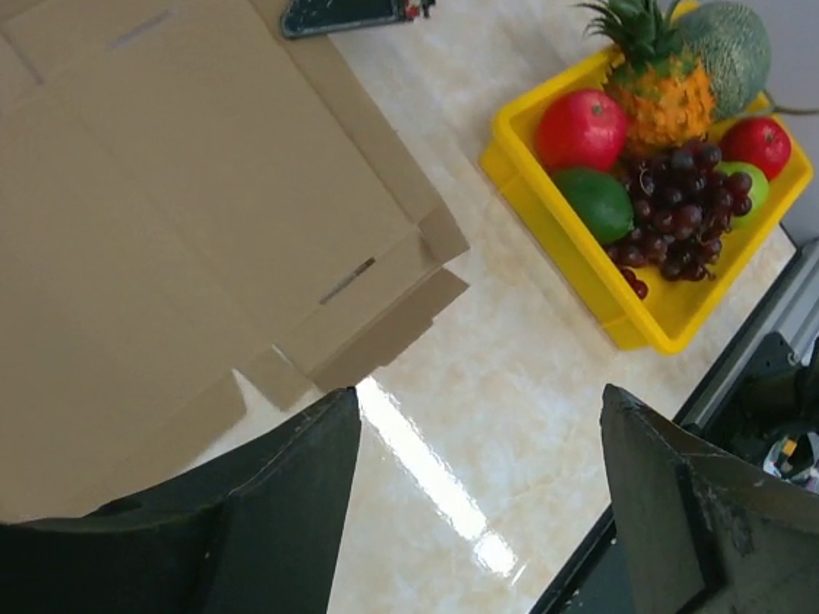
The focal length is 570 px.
In image coordinates, the yellow fruit tray seen at column 516, row 178 lies on the following side of the gripper: right.
The box seen at column 219, row 212 is out of line with the gripper, and to fix that it must be moved in the image to the right.
